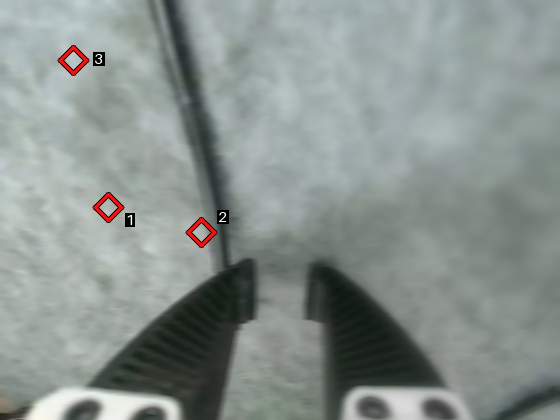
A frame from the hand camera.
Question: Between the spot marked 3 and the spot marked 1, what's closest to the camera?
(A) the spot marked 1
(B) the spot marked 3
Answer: (B)

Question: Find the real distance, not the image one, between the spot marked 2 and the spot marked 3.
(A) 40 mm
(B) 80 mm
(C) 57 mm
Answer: (C)

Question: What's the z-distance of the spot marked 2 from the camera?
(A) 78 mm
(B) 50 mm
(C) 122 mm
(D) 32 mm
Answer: (C)

